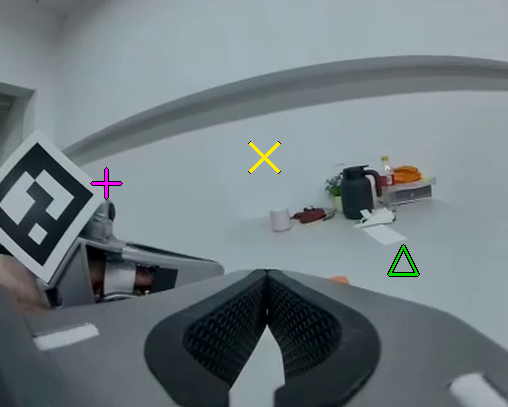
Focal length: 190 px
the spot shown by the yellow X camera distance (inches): 39.3
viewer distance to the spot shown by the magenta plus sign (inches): 51.2
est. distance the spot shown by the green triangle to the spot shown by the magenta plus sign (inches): 69.5
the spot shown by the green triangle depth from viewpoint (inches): 15.1
